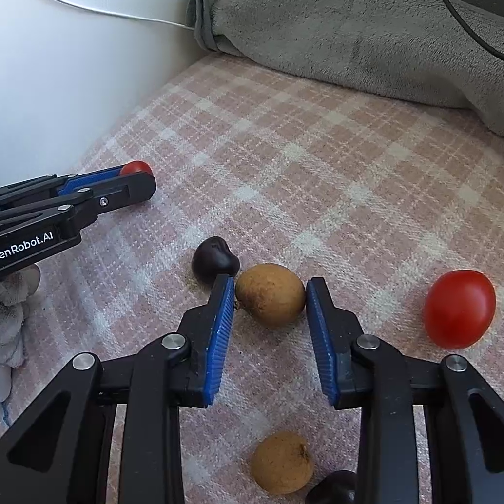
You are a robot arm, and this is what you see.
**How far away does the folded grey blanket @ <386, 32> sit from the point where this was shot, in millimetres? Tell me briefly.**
The folded grey blanket @ <386, 32> is at a depth of 161 millimetres.

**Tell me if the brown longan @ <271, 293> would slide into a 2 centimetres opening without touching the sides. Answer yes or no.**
No

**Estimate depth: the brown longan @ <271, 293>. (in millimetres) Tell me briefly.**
The brown longan @ <271, 293> is at a depth of 116 millimetres.

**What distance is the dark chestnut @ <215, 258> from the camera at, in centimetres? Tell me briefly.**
The dark chestnut @ <215, 258> appears at a camera distance of 14.1 centimetres.

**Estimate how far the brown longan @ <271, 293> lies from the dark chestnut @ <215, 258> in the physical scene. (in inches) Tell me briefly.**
Going straight from the dark chestnut @ <215, 258> to the brown longan @ <271, 293> covers 1.5 inches.

